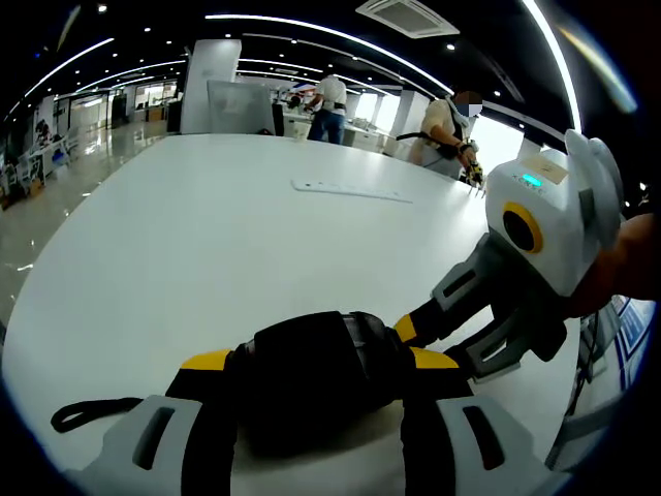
Where along the depth axis is pixel <208, 328>, counting from the camera, in cm? Digits only.

15.4

Where along the depth axis is pixel <246, 301>, counting from the camera, in cm? Digits only.

18.7

Where along the depth axis is pixel <392, 146>, counting from the camera, in cm? Digits only.

436.2

Where along the depth axis is pixel <214, 114>, counting from the camera, in cm? Digits only.

80.3

